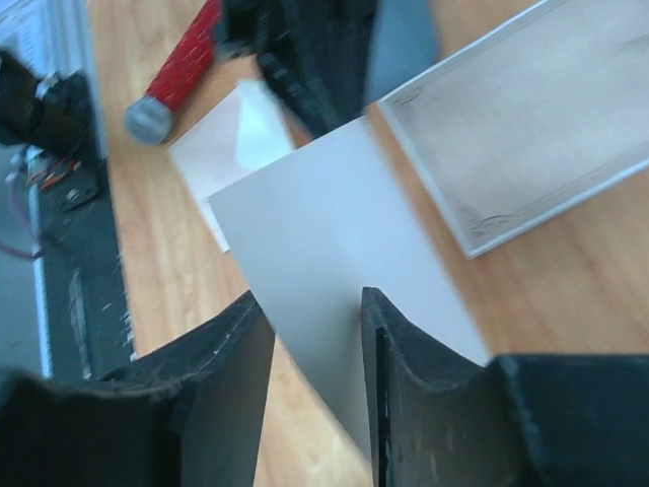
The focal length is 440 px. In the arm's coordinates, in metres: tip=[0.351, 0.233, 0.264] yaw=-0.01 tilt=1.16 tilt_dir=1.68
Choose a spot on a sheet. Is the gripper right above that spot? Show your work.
Sheet: pixel (335, 233)
Spot straight below the gripper: (316, 293)
Error right in the picture ≈ 0.006 m
Error up in the picture ≈ 0.022 m
Picture right, in the arm's axes = (cos(yaw), sin(yaw)) = (cos(-0.01), sin(-0.01)) = (1.000, -0.010)
Picture up, in the arm's axes = (-sin(yaw), cos(yaw)) = (0.010, 1.000)
Move = error right × picture right + error up × picture up = 0.006 × (1.000, -0.010) + 0.022 × (0.010, 1.000) = (0.006, 0.022) m
Goal = tip + move = (0.351, 0.233) + (0.006, 0.022) = (0.357, 0.255) m
Length of the move = √(0.006² + 0.022²) = 0.023 m
Lined up (within 0.02 m)? 0.023 ≥ 0.02, so no
